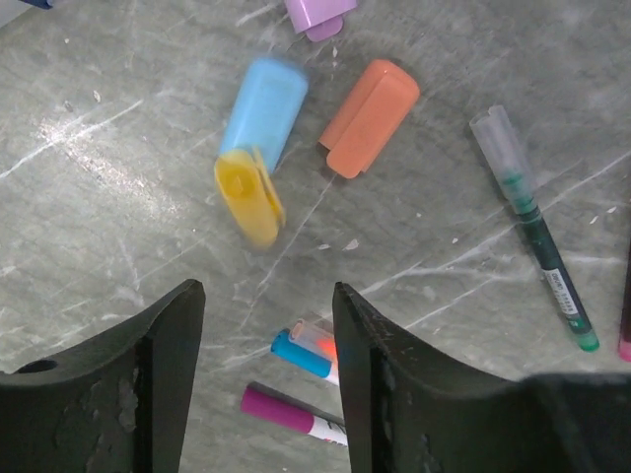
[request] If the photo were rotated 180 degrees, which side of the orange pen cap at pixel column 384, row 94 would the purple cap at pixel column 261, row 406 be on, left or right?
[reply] right
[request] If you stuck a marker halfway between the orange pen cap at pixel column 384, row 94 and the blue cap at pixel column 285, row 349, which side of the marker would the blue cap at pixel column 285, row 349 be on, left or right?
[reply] left
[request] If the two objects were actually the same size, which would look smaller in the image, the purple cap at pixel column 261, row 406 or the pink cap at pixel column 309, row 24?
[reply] the purple cap
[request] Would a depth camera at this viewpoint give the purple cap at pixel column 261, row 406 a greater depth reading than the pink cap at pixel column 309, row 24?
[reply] yes
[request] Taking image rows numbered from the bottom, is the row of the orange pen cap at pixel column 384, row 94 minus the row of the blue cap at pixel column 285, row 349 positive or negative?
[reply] positive
